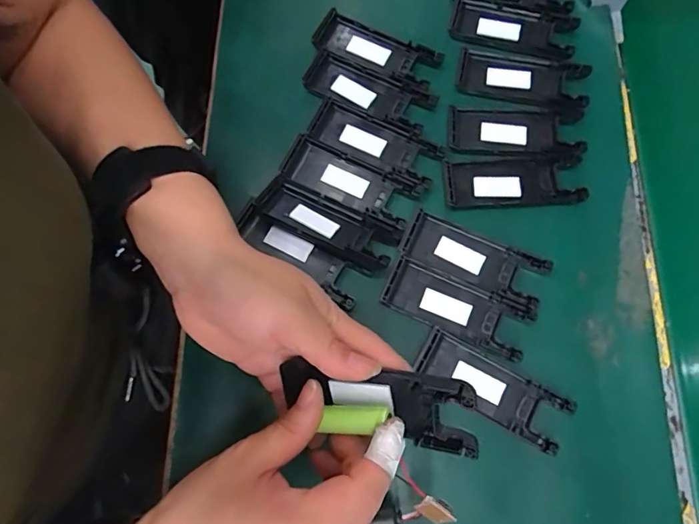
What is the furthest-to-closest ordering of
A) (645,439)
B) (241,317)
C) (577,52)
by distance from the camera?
(577,52) > (645,439) > (241,317)

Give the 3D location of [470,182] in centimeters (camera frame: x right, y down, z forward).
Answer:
(9.3, -6.1, 38.0)

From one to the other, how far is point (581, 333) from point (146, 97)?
0.33 meters

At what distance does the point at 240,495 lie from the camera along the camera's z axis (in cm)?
21.4

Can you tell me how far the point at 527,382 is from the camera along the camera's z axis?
0.34m

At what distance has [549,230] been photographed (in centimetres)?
36.4

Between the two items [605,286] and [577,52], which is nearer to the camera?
[605,286]

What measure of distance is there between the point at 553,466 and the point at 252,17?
0.41 meters

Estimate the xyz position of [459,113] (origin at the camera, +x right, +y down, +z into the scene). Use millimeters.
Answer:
(87, -118, 393)

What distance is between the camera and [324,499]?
20.7cm

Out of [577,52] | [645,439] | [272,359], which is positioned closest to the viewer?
[272,359]

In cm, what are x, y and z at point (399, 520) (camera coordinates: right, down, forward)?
(2.9, 15.3, 29.2)

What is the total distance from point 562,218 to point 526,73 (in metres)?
0.13

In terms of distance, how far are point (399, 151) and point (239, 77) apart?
0.479ft

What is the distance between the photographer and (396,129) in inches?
15.32

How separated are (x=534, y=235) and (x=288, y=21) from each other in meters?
0.27

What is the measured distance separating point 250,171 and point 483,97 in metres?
0.20

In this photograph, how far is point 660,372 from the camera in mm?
354

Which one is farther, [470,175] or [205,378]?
[470,175]

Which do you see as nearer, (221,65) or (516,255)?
(516,255)

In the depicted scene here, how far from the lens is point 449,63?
407 mm

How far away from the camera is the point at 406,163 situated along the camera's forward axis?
0.38m

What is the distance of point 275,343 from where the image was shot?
240 millimetres
